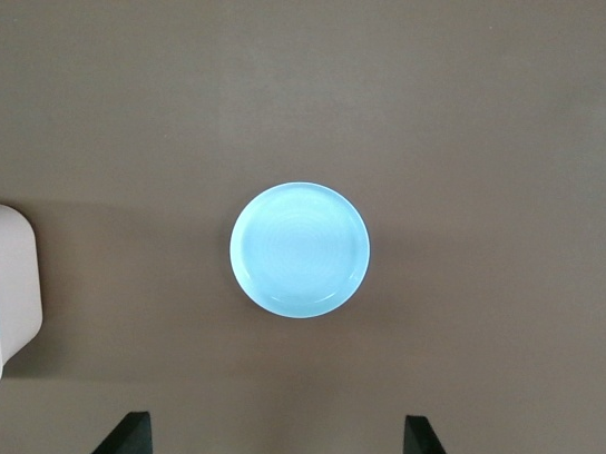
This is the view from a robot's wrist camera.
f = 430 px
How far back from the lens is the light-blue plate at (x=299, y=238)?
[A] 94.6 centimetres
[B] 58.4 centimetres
[B] 58.4 centimetres
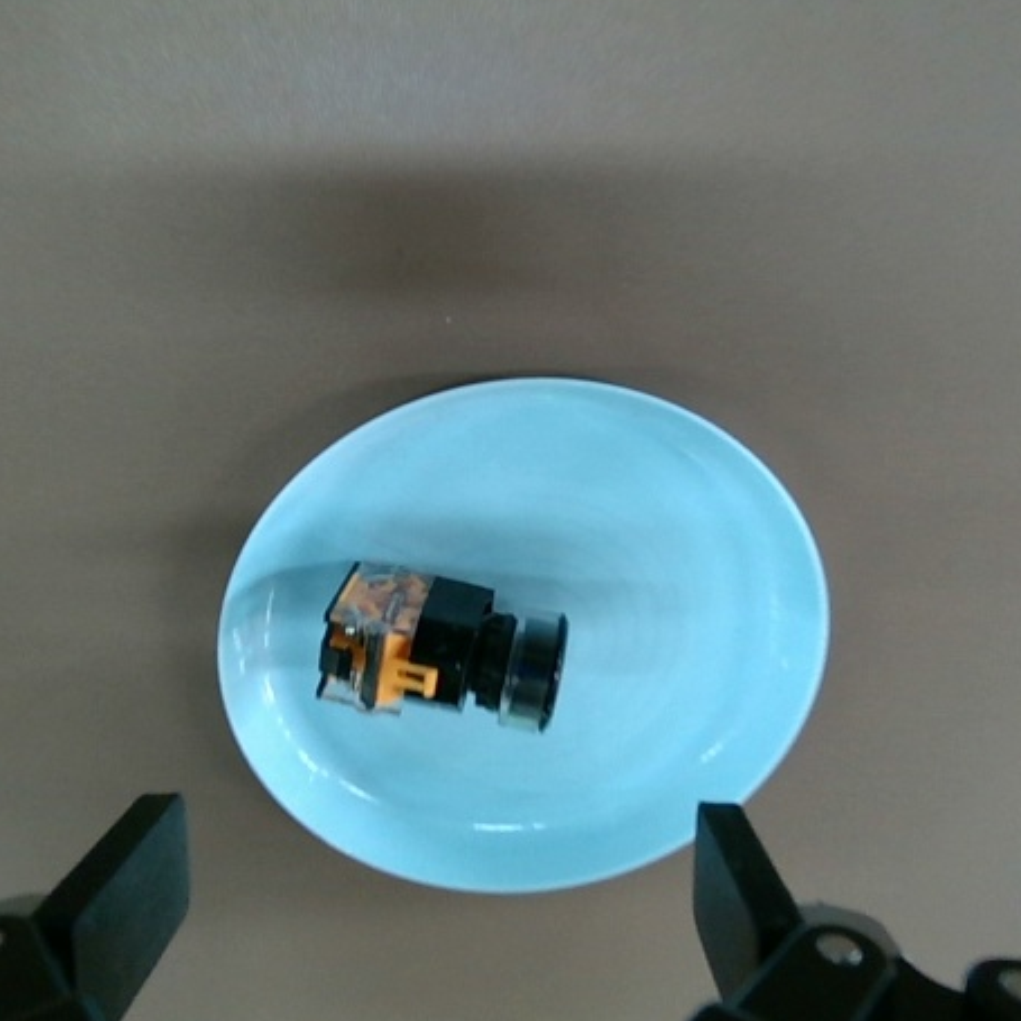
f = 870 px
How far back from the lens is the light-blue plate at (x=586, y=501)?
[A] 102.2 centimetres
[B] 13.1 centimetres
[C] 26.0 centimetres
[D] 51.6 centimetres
[C] 26.0 centimetres
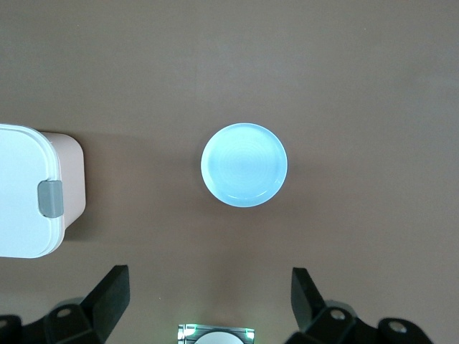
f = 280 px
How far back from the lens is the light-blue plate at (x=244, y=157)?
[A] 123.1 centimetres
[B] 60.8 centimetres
[B] 60.8 centimetres
